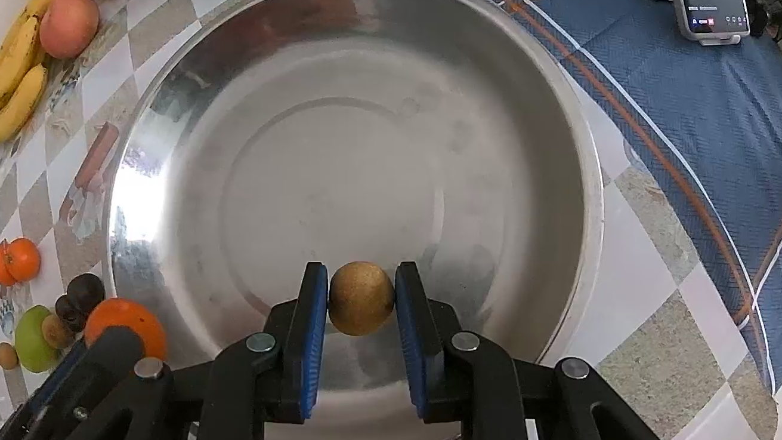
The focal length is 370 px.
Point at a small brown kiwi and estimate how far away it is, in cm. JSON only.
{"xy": [359, 290], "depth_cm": 11.6}
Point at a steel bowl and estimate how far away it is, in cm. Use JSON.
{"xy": [380, 117], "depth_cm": 17.6}
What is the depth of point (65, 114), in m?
0.26
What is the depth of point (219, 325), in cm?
16.6
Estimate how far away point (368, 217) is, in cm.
16.4
